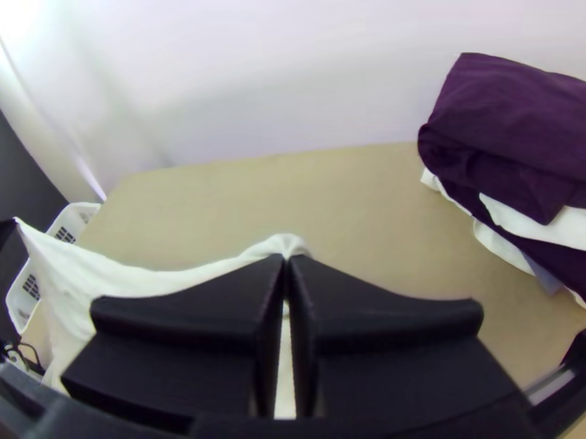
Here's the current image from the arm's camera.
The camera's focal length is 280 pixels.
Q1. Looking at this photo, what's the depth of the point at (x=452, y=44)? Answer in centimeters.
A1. 36 cm.

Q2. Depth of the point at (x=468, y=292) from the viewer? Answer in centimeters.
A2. 26 cm.

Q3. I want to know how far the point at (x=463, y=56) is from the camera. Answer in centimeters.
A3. 27 cm.

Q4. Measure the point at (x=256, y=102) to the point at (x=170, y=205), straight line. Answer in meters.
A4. 0.31 m.

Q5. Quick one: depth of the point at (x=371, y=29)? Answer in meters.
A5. 0.39 m.

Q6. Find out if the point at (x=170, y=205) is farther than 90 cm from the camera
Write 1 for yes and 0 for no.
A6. 0

